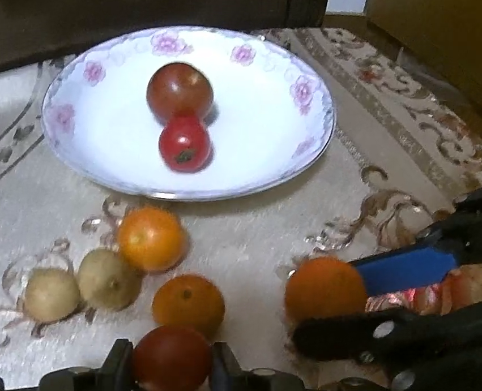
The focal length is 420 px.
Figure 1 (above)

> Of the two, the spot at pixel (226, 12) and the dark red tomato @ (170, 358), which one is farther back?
The spot at pixel (226, 12)
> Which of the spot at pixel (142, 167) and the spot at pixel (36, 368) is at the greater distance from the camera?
The spot at pixel (142, 167)
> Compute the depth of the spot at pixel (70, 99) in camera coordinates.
Approx. 26.0 cm
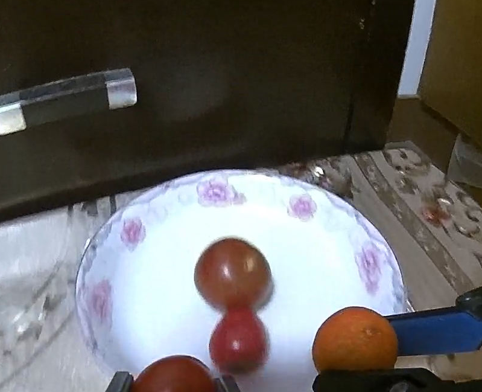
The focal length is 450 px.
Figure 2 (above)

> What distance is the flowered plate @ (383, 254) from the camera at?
Approx. 25.8 cm
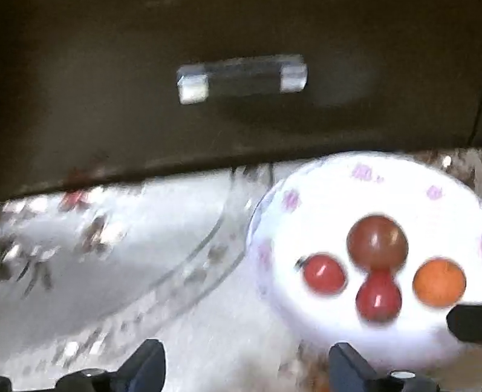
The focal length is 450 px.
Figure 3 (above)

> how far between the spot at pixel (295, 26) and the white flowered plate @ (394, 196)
Approx. 15.0 cm
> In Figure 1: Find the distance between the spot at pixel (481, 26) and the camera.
Approx. 66.0 cm
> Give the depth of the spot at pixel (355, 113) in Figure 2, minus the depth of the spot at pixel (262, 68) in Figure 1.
6.4 cm
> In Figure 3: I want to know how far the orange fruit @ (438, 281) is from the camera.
Approx. 25.9 cm
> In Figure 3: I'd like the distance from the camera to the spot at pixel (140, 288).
Approx. 30.2 cm
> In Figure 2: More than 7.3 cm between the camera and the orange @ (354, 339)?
Yes
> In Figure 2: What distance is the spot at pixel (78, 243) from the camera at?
Approx. 28.9 cm
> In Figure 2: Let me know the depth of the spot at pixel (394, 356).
Approx. 16.2 cm
